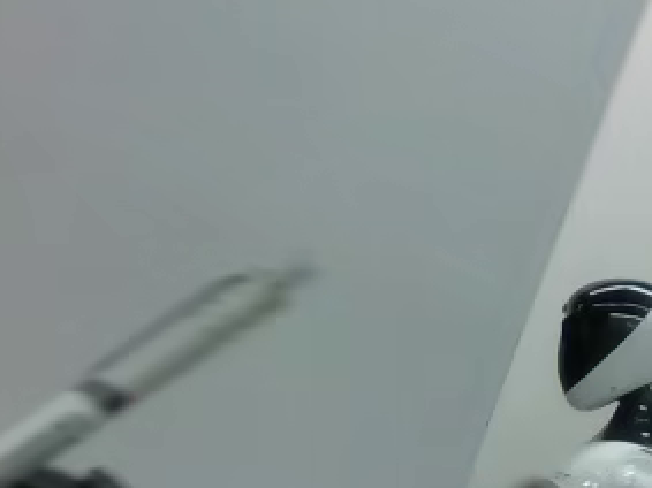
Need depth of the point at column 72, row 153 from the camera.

820 mm

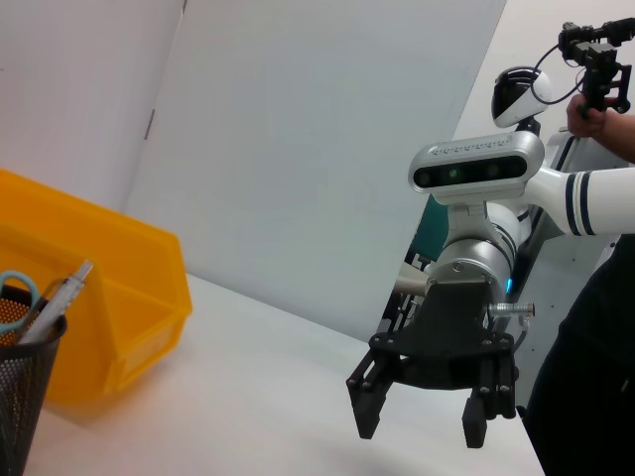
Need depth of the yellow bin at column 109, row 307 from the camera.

422 mm

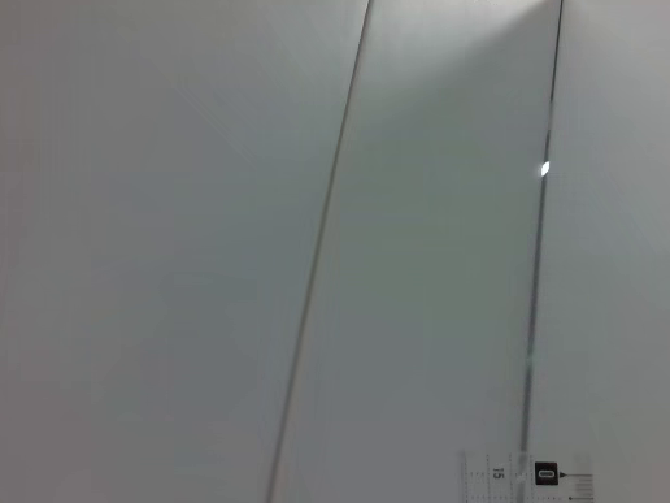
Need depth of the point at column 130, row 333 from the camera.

431 mm

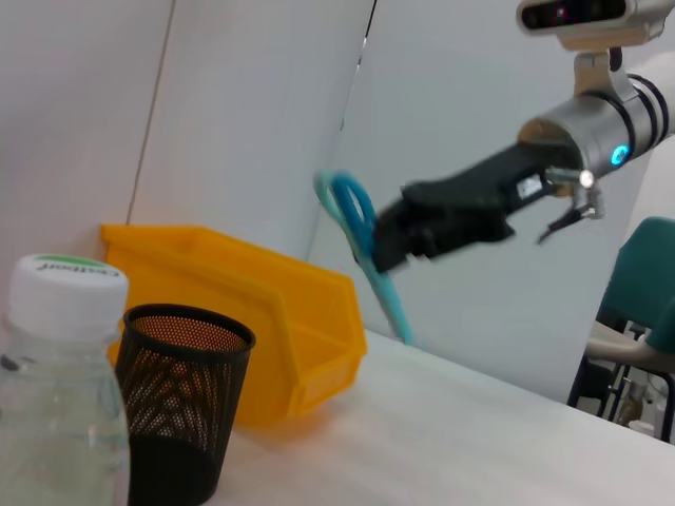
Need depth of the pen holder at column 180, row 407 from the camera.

378 mm

